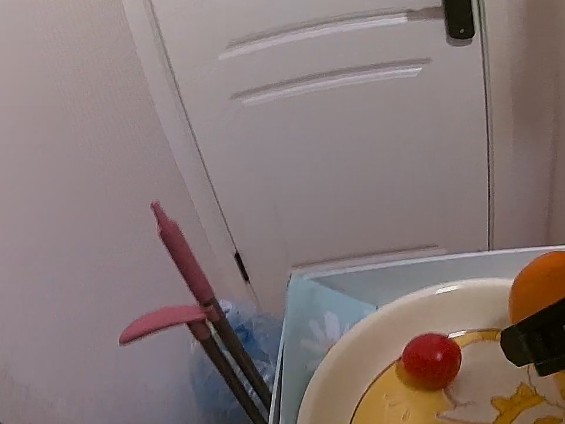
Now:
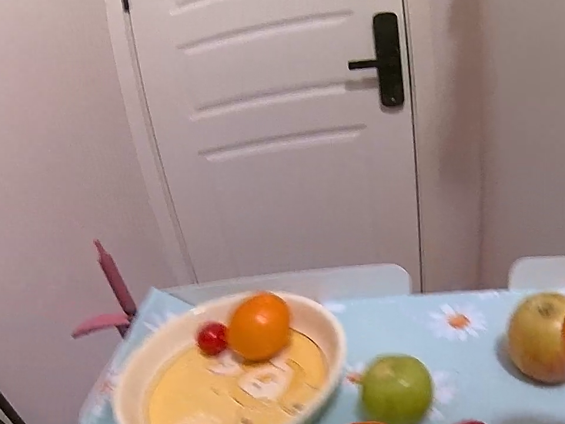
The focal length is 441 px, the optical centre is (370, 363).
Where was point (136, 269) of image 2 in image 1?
hidden
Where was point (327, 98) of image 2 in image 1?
[385, 28]
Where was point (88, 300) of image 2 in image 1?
[116, 279]
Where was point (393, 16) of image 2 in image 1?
out of view
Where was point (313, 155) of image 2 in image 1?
[370, 93]
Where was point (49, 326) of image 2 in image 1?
[72, 320]
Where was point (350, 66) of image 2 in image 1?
out of view
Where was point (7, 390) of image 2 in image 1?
[30, 413]
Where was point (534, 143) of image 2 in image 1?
out of view
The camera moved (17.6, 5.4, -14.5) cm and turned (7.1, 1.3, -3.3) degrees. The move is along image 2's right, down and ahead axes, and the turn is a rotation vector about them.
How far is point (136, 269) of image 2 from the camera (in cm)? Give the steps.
Match in image 1: hidden, so can't triangulate
Depth by eye ~ 114.1 cm
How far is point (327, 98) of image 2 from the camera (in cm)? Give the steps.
Match in image 1: (385, 28)
Lens distortion: too large to triangulate
Depth by eye ~ 104.3 cm
